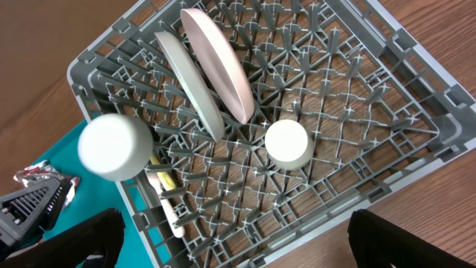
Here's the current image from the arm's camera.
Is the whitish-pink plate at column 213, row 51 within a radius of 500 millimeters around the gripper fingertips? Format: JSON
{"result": true}
